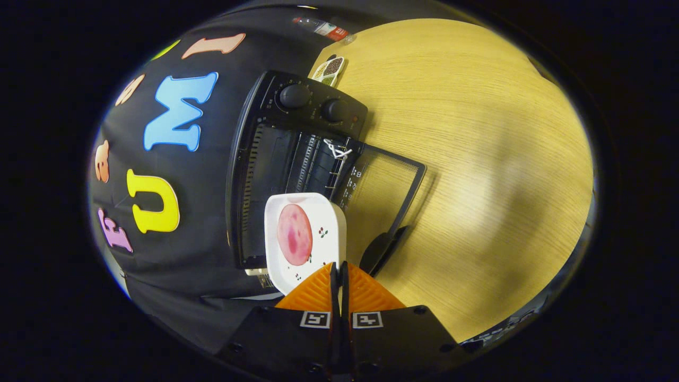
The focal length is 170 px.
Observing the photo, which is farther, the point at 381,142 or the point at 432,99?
the point at 381,142

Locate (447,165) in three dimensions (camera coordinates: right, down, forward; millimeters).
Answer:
(122, -43, 175)

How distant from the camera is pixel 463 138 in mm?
157

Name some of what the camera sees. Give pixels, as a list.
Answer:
- black toaster oven (286,138)
- white square plate (323,223)

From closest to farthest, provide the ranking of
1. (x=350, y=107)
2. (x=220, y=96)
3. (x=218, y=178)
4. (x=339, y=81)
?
(x=350, y=107)
(x=339, y=81)
(x=220, y=96)
(x=218, y=178)

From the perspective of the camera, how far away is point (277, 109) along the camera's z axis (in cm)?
16.5

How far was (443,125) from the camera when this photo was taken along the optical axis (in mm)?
173

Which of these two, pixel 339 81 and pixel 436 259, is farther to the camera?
pixel 339 81

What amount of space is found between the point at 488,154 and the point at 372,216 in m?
0.188

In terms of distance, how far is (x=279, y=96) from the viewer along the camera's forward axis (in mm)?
157

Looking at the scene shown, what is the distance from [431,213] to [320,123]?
19.2 cm

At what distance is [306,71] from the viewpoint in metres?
0.508

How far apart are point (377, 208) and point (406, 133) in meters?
0.128

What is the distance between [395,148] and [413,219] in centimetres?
11.3

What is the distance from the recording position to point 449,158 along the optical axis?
0.173 metres

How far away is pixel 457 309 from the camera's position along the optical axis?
146 mm

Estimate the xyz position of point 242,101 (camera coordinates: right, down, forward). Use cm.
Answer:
(-37.3, -40.6, 45.7)

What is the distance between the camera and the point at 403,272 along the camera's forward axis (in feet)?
0.706
